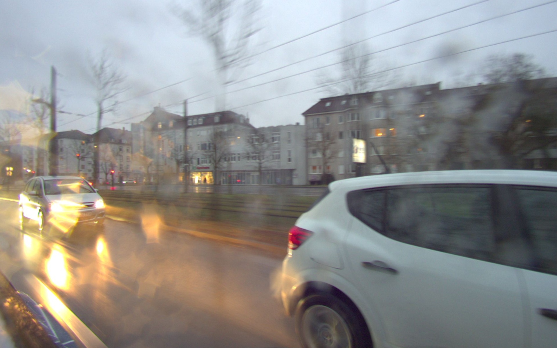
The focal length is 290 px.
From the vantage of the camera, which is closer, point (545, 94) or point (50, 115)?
point (50, 115)

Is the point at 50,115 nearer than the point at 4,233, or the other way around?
the point at 4,233

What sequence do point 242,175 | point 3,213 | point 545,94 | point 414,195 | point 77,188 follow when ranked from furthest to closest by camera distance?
1. point 242,175
2. point 545,94
3. point 3,213
4. point 77,188
5. point 414,195

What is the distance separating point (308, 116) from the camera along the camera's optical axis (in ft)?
176

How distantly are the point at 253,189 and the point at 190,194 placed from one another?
23.7 meters

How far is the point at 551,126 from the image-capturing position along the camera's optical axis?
2359 cm

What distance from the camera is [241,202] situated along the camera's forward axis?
16.4 meters

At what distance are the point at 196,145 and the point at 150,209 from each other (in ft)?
193

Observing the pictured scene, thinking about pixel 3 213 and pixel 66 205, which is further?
pixel 3 213

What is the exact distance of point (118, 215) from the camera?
1038cm

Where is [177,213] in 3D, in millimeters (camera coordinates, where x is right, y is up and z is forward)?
(-3826, -1539, 11437)

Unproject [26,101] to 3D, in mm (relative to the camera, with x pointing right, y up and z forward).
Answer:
(-18187, 5102, 21278)

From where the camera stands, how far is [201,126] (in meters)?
69.1

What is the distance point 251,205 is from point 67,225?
7516 mm

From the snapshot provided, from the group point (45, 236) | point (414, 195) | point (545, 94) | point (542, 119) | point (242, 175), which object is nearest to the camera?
point (414, 195)

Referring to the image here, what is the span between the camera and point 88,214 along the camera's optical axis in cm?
969

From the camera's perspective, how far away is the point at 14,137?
26.6 meters

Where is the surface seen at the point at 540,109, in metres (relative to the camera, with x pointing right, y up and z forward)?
(21.89, 5.06, 23.76)

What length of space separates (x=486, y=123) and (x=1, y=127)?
4173 centimetres

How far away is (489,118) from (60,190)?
28.2 metres

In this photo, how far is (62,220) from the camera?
9149mm

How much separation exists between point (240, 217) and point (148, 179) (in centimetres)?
6699

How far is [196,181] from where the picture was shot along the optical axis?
70154 mm
